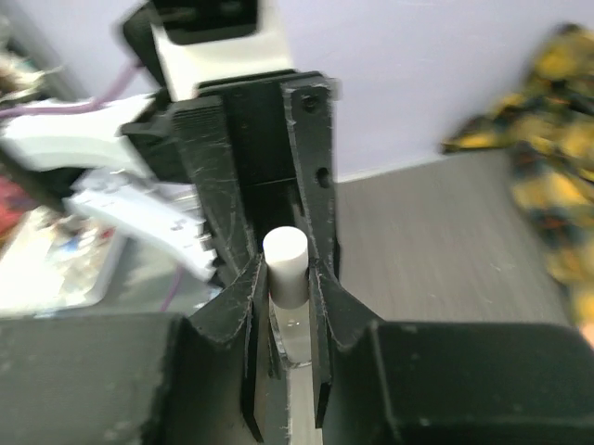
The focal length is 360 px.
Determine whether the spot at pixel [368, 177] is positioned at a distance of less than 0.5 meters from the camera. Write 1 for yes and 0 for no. 0
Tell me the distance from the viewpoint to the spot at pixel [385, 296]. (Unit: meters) approx. 0.535 meters
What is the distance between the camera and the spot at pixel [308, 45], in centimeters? approx. 57.9 centimeters
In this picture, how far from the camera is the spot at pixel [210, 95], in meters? approx. 0.158 meters
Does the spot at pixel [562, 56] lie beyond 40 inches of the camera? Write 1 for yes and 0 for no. 0
